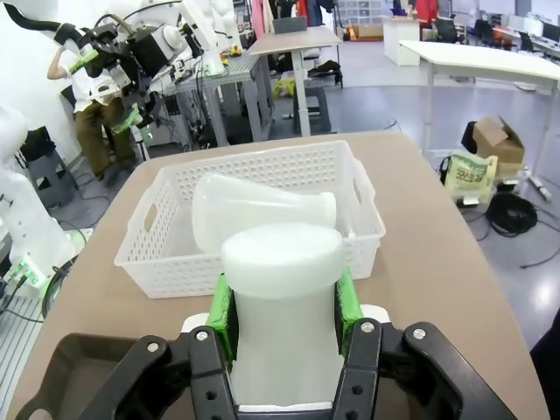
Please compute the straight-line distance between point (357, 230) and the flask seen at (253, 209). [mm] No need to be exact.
~131 mm
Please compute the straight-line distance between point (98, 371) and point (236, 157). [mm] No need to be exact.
~344 mm
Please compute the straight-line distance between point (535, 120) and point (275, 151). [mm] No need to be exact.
~3773 mm
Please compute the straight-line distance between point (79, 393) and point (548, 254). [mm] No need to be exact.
~2018 mm
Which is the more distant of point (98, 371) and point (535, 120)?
Point (535, 120)
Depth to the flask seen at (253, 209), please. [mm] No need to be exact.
~376 mm
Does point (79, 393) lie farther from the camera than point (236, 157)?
No
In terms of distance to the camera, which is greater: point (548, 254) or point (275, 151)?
Point (548, 254)
